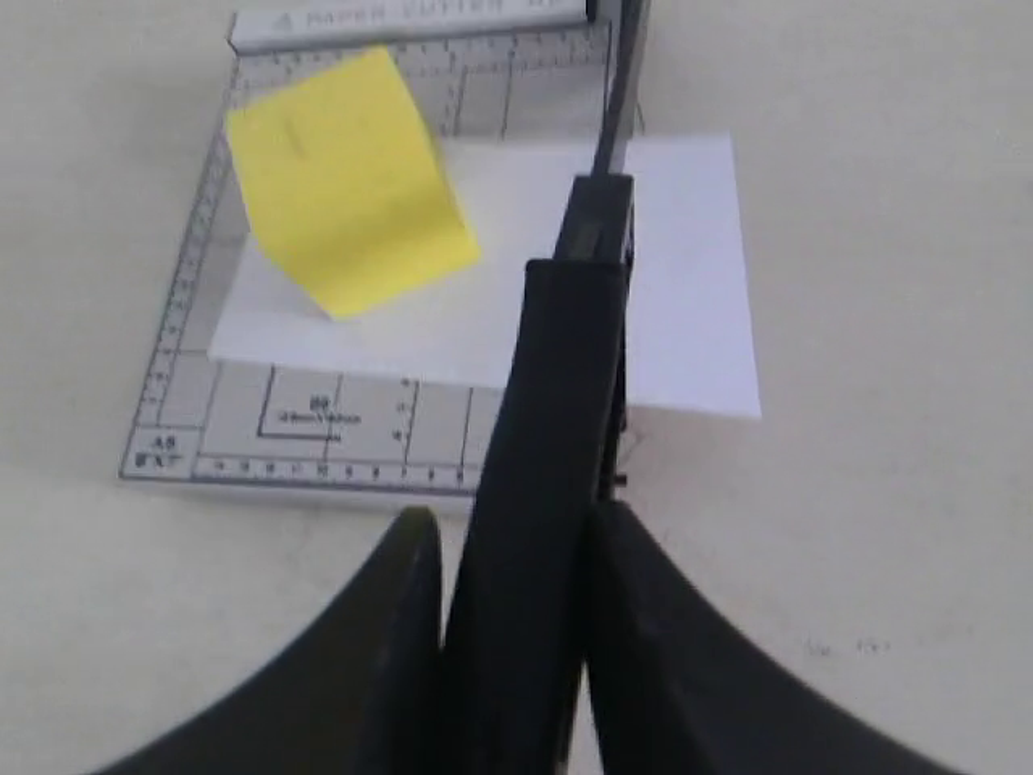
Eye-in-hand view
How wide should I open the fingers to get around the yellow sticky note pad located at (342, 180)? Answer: ~2.4 inches.
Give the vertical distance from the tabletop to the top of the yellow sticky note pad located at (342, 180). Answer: ~3.8 inches.
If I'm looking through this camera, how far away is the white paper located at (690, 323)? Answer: ~10.3 inches.
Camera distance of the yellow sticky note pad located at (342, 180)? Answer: ~9.5 inches.
